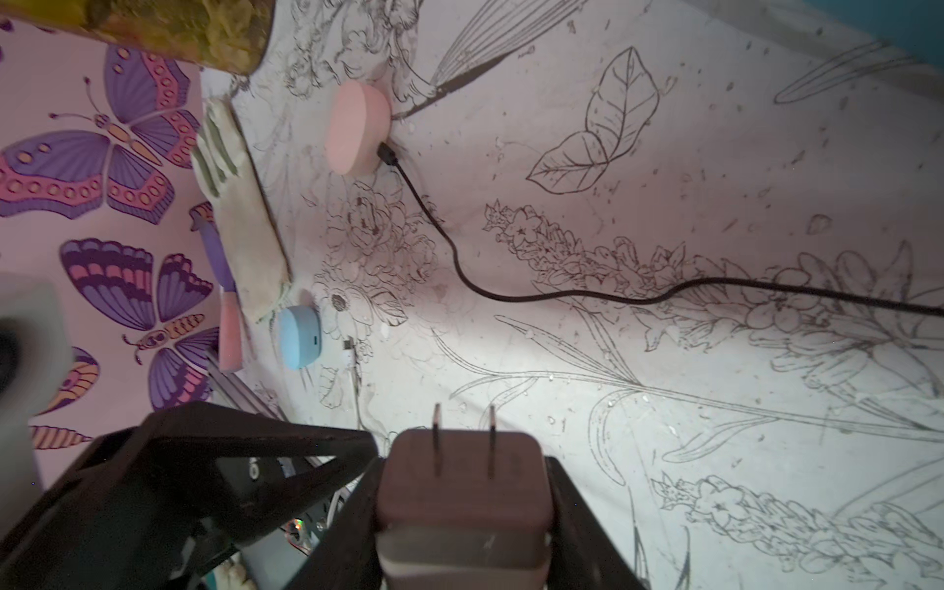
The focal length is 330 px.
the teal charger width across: 3.9 centimetres
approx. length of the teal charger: 5.5 centimetres
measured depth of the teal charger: 31.6 centimetres
